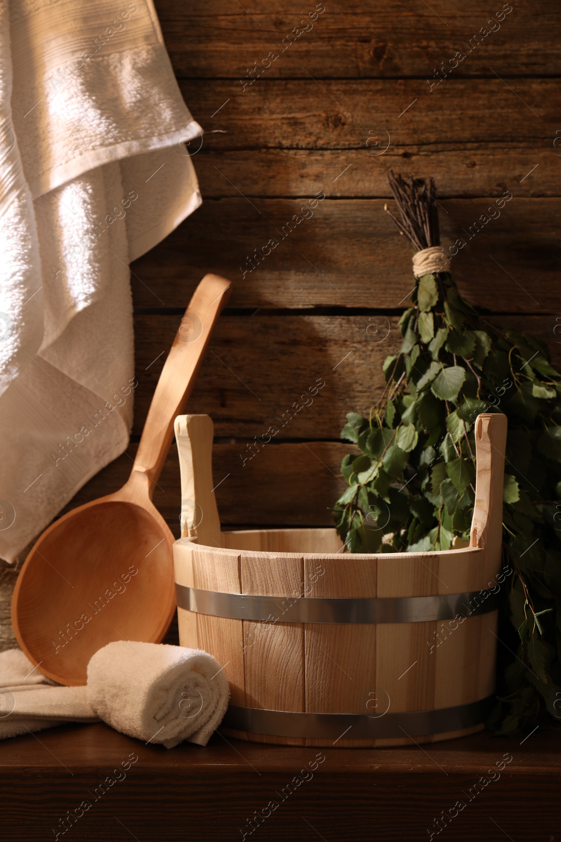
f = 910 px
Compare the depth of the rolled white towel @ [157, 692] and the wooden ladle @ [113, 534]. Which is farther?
The wooden ladle, by depth.

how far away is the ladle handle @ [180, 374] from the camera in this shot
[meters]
Estimated at 0.914 meters.

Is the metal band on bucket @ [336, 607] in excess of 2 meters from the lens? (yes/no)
no

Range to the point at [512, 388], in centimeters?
The point at [512, 388] sits about 84.8 centimeters away.

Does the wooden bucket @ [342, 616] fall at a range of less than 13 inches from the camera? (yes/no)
no

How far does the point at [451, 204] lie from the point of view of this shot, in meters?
0.963 meters from the camera.

